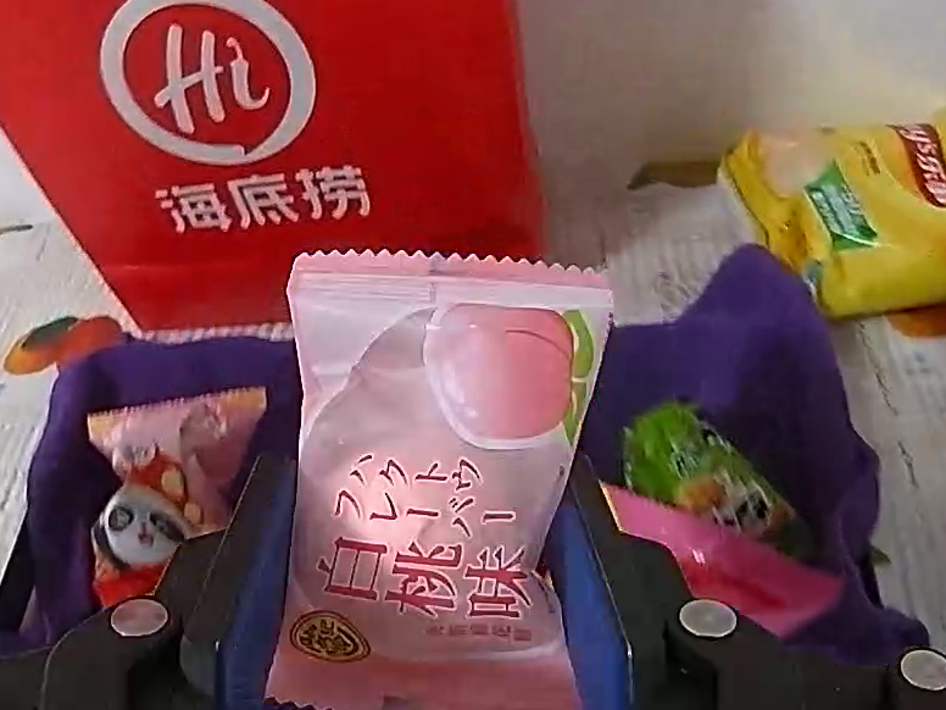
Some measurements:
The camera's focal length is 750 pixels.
With fake shallow focus locked on the nearest part of the scene, which of the green packet located at (683, 464) or the pale pink peach snack pouch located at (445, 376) would look softer? The green packet
Which fits the blank to make this false, farther from or closer to: 'the green packet located at (683, 464) is ___ the camera than the pale pink peach snack pouch'? Closer to
For a vector drawn from the pale pink peach snack pouch to the green packet located at (683, 464) in image coordinates, does its horizontal component point right or left? Right
Which word wrongly describes where the panda packet located at (174, 458) is relative to the pale pink peach snack pouch, left or right? Right
To carry the green packet located at (683, 464) over to the panda packet located at (174, 458), should the arm head toward the right side of the frame? No
